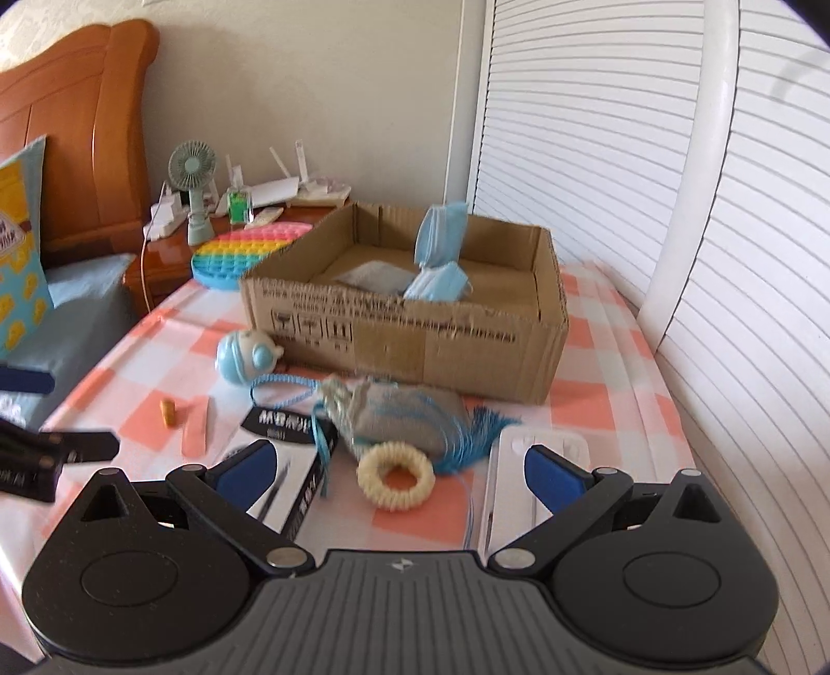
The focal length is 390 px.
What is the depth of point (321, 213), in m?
0.826
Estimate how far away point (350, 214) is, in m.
0.474
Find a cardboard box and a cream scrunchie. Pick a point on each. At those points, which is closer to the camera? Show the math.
Cardboard box: pixel (497, 343), depth ~ 26.4 cm
Cream scrunchie: pixel (387, 455), depth ~ 22.8 cm
Depths: 22.8 < 26.4
Closer to the camera: cream scrunchie
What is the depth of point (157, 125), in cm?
74.2
